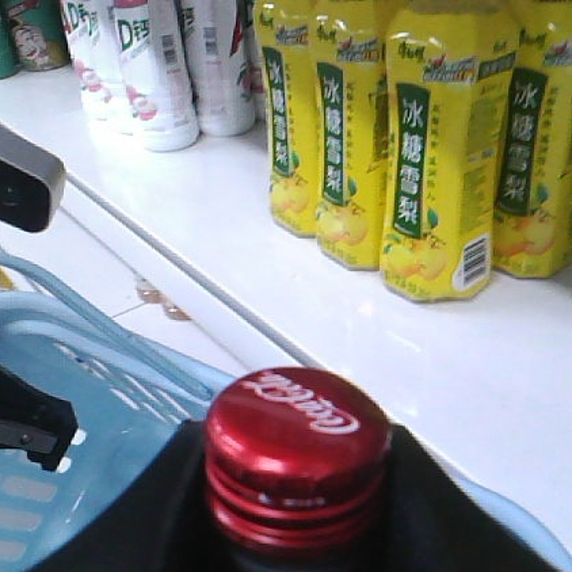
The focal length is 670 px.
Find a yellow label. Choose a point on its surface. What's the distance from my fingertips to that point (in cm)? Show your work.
Where the fingertips would meet: pixel (295, 472), depth ≈ 12.0 cm
Yellow label: pixel (450, 60), depth ≈ 32.7 cm
Ahead = object depth - fingertip depth = 32.7 - 12.0 = 20.7 cm
Right of the fingertips ≈ 7.5 cm
Down from the fingertips ≈ -14.9 cm
Distance = √(ahead² + right² + down²) = √(20.7² + 7.5² + (-14.9)²) = 26.6 cm
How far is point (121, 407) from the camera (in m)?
0.333
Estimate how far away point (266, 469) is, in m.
0.087
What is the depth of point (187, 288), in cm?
47.4
